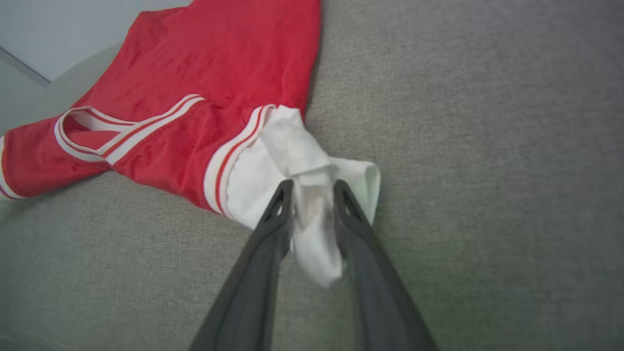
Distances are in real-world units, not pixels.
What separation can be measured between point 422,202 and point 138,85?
0.31 metres

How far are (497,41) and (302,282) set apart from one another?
0.649 ft

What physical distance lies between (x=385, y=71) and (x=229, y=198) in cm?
13.4

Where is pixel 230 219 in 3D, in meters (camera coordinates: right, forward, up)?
(-0.053, 0.158, -0.031)

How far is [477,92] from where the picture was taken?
0.461ft

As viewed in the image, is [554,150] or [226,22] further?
[226,22]

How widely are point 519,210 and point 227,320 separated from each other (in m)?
0.13

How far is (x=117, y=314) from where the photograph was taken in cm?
16.0

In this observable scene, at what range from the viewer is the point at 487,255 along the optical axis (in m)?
0.11

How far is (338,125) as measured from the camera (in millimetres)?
159

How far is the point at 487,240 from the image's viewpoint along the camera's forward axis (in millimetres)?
111

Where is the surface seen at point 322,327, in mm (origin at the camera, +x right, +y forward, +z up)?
(6, 121, -80)

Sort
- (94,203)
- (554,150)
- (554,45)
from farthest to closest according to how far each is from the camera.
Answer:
1. (94,203)
2. (554,45)
3. (554,150)

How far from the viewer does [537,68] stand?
136 mm

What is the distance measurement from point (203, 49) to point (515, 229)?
298 millimetres

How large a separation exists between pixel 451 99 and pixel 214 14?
0.951ft

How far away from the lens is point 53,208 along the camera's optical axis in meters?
0.23

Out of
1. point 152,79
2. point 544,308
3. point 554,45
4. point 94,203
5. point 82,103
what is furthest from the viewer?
point 82,103

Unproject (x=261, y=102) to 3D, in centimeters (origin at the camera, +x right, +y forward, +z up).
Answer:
(-3.8, 18.1, 5.4)

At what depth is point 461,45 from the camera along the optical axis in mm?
158

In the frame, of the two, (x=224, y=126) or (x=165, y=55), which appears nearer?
(x=224, y=126)

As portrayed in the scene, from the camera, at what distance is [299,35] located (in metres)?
0.20

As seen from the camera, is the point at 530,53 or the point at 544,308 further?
the point at 530,53
